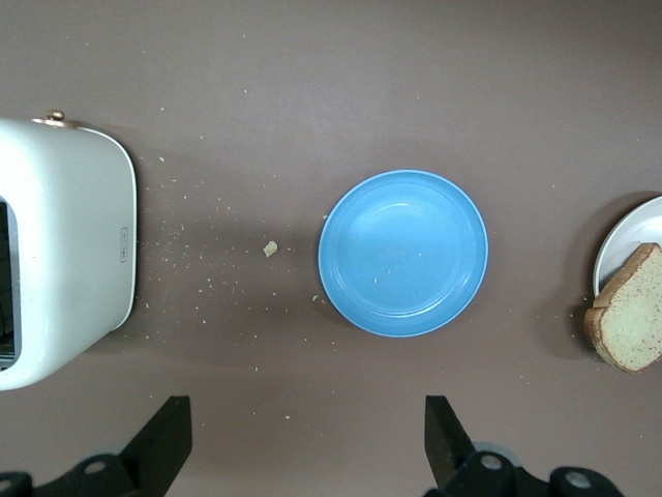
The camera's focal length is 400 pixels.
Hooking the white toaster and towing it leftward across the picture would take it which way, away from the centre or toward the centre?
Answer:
away from the centre
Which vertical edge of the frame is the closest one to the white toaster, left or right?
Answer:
left
